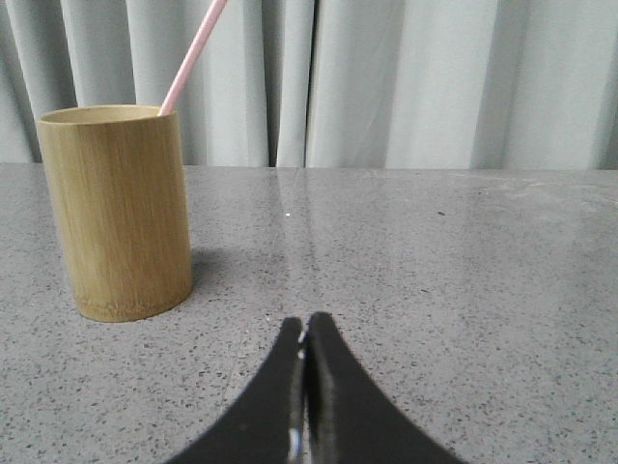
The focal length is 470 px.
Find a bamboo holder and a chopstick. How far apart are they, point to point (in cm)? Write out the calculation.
Bamboo holder: pixel (119, 211), depth ~ 28.2 cm
Chopstick: pixel (193, 54), depth ~ 30.4 cm
Difference across the image ~ 10.7 cm
Depth difference = 30.4 - 28.2 = 2.2 cm
Straight-line distance = sqrt(difference across the image**2 + depth difference**2) = sqrt(10.7**2 + 2.2**2) = 10.9 cm
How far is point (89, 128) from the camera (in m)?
0.26
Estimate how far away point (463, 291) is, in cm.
34.5
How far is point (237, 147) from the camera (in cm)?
68.7
